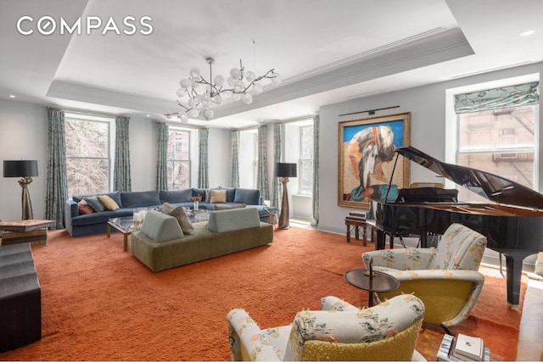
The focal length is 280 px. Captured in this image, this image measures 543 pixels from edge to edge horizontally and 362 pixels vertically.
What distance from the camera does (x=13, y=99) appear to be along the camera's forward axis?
5.54 meters

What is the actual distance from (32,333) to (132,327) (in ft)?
2.25

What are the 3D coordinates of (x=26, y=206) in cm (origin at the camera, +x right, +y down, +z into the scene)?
(-466, 48, 524)

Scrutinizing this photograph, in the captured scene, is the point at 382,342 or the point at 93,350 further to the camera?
the point at 93,350

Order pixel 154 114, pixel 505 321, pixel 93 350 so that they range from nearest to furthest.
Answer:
pixel 93 350 → pixel 505 321 → pixel 154 114

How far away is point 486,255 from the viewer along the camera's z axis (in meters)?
4.12

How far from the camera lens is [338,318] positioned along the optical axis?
35.8 inches

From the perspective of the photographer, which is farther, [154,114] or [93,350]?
[154,114]

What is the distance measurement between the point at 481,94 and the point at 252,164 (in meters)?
6.27

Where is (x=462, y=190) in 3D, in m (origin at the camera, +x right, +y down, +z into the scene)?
(3.16, 0.15, 4.55)

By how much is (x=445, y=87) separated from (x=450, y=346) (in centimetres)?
407

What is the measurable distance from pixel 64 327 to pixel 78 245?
2.91m

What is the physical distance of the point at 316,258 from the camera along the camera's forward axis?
4.10 metres

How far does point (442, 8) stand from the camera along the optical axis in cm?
288

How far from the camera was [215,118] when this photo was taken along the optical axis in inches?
295

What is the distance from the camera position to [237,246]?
4309 mm

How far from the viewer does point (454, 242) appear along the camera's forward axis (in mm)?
2336

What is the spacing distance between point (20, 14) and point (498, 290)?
5.62 m

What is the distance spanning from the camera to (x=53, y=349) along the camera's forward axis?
2.00 metres

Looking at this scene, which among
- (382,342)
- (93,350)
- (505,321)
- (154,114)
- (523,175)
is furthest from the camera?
(154,114)

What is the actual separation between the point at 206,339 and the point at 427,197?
322 centimetres

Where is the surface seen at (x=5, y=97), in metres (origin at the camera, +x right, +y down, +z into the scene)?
(-5.25, -1.64, 5.43)

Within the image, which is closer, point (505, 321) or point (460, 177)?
point (505, 321)
